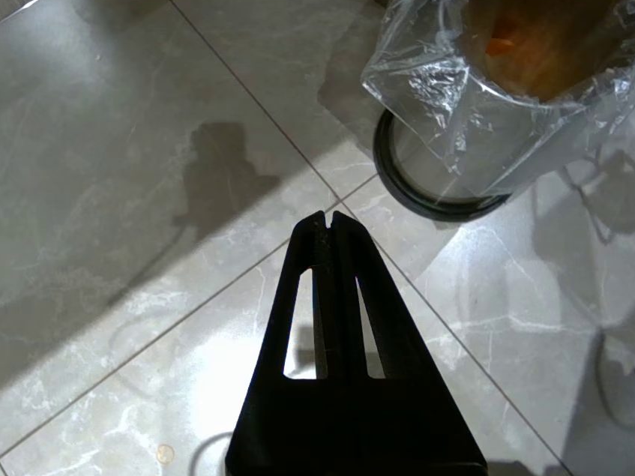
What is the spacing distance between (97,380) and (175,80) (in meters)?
0.51

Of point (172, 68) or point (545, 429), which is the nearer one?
point (545, 429)

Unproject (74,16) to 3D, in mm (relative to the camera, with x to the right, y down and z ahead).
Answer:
(-440, -402, 868)

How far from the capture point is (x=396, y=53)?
49.7 centimetres

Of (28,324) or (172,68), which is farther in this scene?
(172,68)

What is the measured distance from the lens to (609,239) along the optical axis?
2.570ft

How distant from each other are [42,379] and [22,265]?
180mm

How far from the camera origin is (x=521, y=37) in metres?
0.66

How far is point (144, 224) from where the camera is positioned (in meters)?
0.76

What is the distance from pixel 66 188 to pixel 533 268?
74.7cm

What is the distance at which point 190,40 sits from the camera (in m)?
0.86

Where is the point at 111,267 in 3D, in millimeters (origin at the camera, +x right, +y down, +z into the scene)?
(-319, 46, 735)

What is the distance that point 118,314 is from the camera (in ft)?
2.35

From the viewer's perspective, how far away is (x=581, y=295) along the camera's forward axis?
0.76 metres

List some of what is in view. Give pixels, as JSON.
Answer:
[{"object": "bin", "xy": [504, 75]}]

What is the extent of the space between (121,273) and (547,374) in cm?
65.3

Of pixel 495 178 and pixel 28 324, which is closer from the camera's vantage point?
pixel 495 178

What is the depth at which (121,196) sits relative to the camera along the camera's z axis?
0.77m
